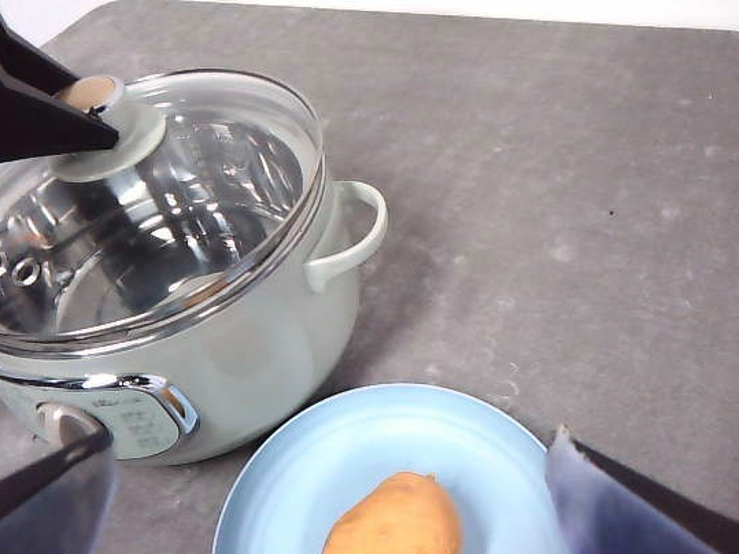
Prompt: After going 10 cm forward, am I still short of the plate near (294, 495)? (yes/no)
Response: Yes.

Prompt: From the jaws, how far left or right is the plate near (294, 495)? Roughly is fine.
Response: Left by 0.02 m.

